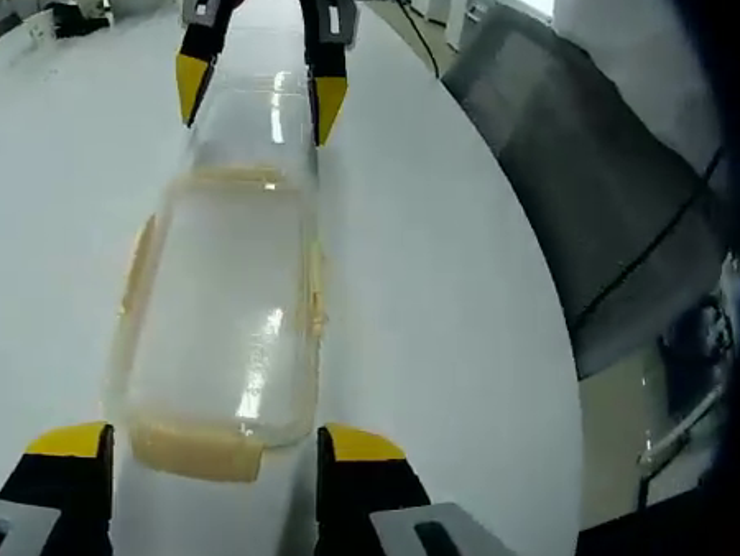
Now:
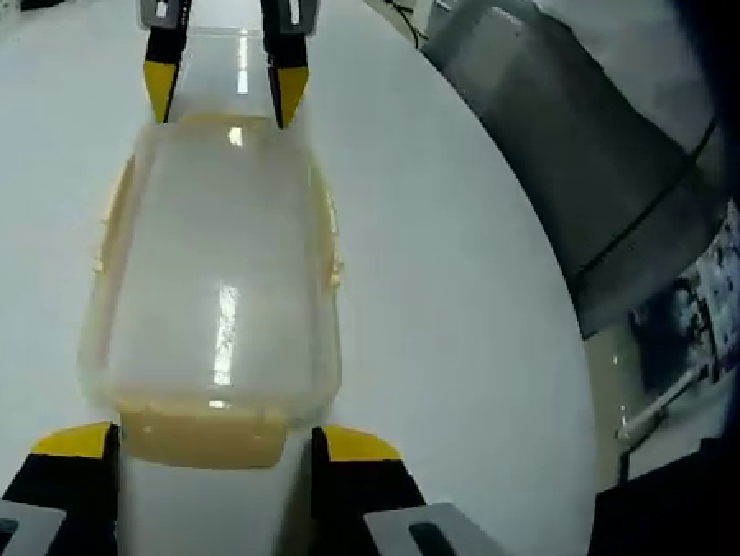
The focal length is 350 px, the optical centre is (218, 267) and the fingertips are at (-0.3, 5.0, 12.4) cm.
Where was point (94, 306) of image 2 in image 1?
[118, 343]
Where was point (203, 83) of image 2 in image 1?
[233, 130]
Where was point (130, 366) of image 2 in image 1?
[149, 395]
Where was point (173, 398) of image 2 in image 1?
[176, 422]
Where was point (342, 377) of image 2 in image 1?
[318, 413]
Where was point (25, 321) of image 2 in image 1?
[60, 350]
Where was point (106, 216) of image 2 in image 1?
[127, 271]
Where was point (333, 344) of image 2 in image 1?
[311, 386]
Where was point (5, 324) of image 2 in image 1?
[42, 351]
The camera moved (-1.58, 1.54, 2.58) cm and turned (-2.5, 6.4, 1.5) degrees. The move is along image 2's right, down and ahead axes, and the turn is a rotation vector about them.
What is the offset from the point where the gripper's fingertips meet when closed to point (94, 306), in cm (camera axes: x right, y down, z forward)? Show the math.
In image 1: (118, 343)
Lens distortion: too large to triangulate
Estimated depth ≈ 15.9 cm
Right of the camera ≈ -5.9 cm
Down from the camera ≈ 1.9 cm
From the fingertips = (right, down, depth) − fingertips = (-5.9, 1.9, 15.9) − (-0.3, 5.0, 12.4) = (-5.6, -3.1, 3.5) cm
Between the fingers? no
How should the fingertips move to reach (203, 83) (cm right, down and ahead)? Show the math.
In image 1: (233, 130)
Lens distortion: too large to triangulate
Estimated depth ≈ 26.9 cm
Right of the camera ≈ -1.3 cm
Down from the camera ≈ -15.8 cm
From the fingertips = (right, down, depth) − fingertips = (-1.3, -15.8, 26.9) − (-0.3, 5.0, 12.4) = (-1.0, -20.8, 14.5) cm
Between the fingers? no
